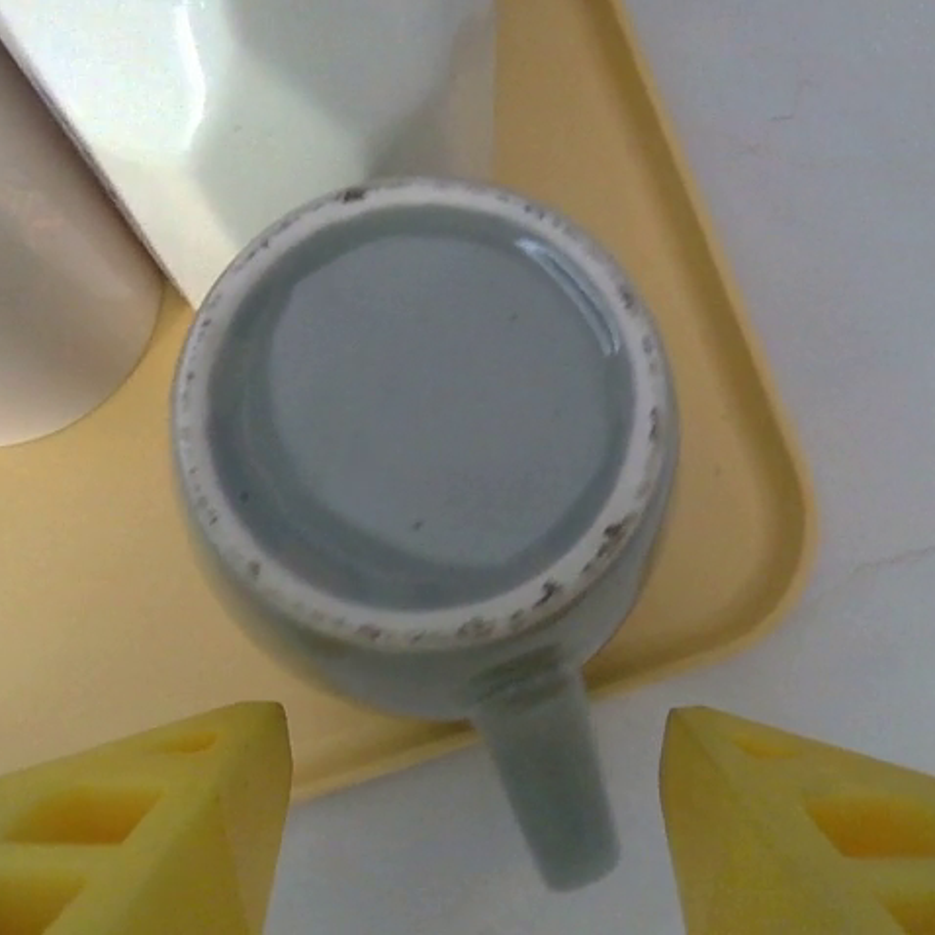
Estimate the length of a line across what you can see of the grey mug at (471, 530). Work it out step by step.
Real span ~ 5.0 cm
Edge pixels: (181, 488), (651, 557)
Span in the image = sqrt((651 - 181)**2 + (557 - 488)**2) = 475 px
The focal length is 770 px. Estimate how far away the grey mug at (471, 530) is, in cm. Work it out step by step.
Depth = focal length * real span / span in the image = 770 * 5.0 / 475 = 8.1 cm
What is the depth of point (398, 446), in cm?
8.1
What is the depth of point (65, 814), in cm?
7.0
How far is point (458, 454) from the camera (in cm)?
8.0
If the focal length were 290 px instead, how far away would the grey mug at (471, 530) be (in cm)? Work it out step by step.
Depth = focal length * real span / span in the image = 290 * 5.0 / 475 = 3.1 cm
